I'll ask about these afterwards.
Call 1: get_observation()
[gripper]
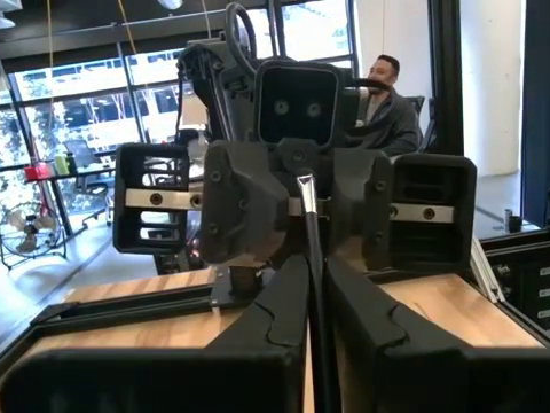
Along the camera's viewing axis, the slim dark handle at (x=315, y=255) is 0.106 m out.
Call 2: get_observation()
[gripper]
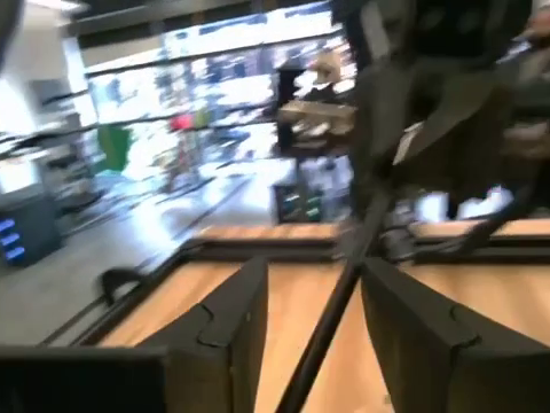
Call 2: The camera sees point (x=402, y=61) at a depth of 0.206 m.
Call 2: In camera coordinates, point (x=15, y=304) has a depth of 2.431 m.
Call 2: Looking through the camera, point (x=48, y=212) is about 3.201 m away.
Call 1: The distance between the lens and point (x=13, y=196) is 3.933 m.
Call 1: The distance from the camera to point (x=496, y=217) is 2.869 m.
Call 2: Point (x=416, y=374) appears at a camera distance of 0.072 m.
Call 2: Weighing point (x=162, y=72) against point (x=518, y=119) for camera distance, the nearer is point (x=518, y=119).
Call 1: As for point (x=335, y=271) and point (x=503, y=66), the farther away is point (x=503, y=66).
